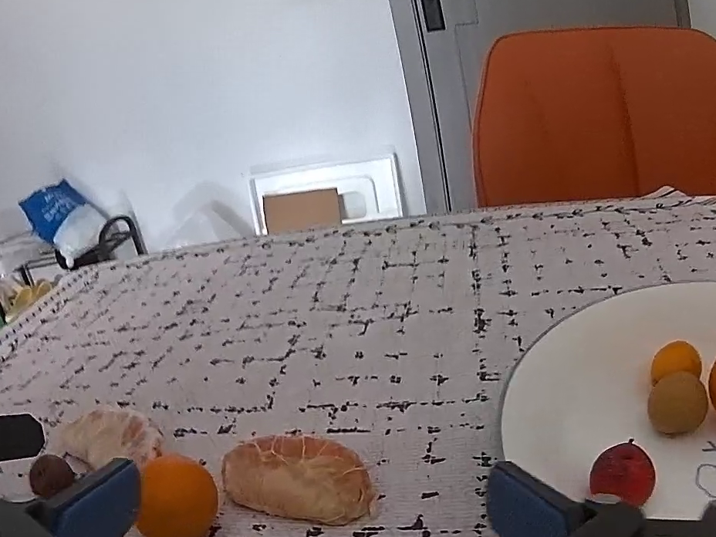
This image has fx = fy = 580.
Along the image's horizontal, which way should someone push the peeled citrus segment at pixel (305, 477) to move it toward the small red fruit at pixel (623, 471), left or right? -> right
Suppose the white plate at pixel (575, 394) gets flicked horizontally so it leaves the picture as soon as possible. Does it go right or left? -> right
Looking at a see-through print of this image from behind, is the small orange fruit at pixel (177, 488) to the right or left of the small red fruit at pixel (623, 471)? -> right
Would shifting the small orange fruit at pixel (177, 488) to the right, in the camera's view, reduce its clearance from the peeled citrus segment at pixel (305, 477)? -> yes
